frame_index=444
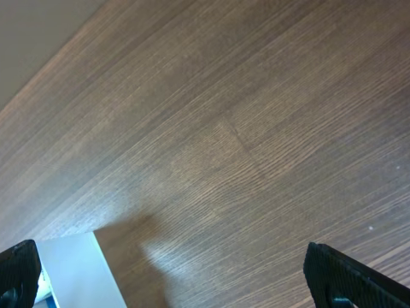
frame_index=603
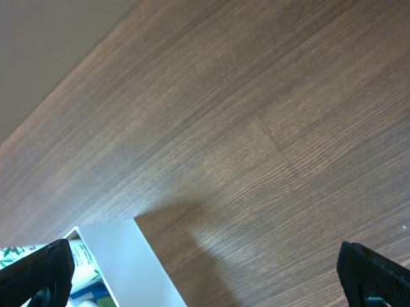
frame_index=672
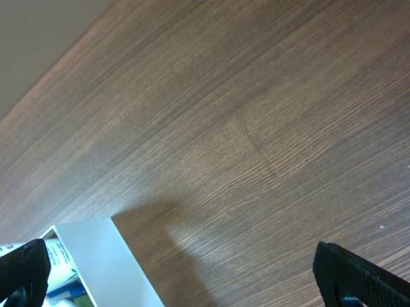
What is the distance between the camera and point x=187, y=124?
That's 37.8 centimeters.
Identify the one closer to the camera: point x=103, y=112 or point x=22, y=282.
That would be point x=22, y=282.
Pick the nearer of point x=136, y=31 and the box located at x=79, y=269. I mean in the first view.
The box located at x=79, y=269 is nearer the lens.
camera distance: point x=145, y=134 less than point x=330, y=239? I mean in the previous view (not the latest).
no
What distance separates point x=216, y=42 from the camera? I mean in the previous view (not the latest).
Looks like 39.2 centimeters.
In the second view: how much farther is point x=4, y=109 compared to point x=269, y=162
15.0 centimeters, approximately.
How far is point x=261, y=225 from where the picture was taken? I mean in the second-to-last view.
33.5 centimeters from the camera.
